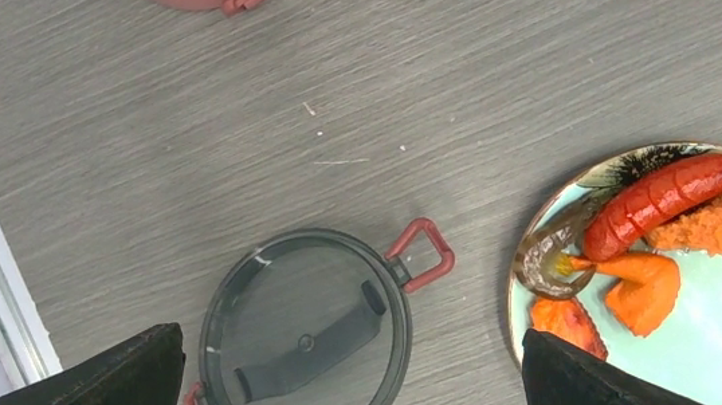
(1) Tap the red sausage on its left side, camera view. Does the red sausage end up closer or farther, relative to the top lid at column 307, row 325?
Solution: farther
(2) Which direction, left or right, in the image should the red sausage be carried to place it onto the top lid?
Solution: left
